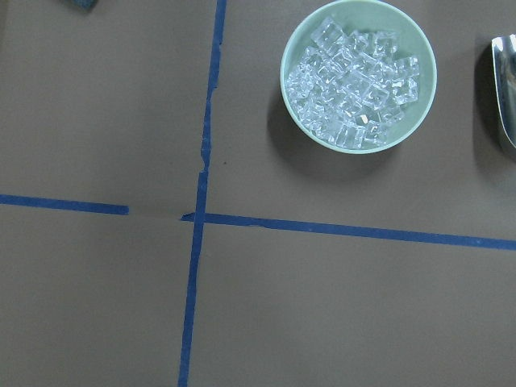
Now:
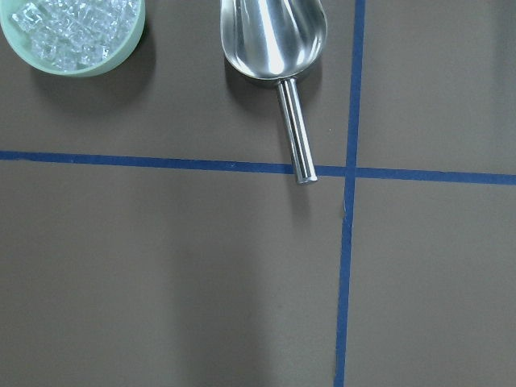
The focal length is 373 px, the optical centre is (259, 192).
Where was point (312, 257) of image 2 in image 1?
out of view
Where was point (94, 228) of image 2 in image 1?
[334, 301]
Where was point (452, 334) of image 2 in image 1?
out of view
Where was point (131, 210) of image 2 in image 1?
[374, 283]
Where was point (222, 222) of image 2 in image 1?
[466, 298]
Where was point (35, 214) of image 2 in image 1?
[271, 284]
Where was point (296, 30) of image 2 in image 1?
out of view
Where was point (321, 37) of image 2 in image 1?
out of view
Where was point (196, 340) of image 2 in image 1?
out of view
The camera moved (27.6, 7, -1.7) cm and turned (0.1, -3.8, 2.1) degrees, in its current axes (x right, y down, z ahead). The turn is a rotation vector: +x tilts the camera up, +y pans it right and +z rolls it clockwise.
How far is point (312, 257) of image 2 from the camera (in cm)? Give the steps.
Same point in image 1: out of view, so can't triangulate
Depth ≈ 37.1 cm
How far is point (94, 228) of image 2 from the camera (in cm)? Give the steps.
Same point in image 1: (334, 301)
Lens distortion: small
Corrected for the turn = (334, 301) rotated by (-0.1, 3.8, -2.1) degrees = (364, 300)
Parallax in x = 364 - 94 = 270 px
Pixels from centre = 364 - 259 = 105 px
Depth = (focal length · move right - pixels from centre · move ahead) / parallax = (373 · 27.6 - 105 · (-1.7)) / 270 = (10294.8 - (-178.5)) / 270 = 10473.3 / 270 = 38.8 cm
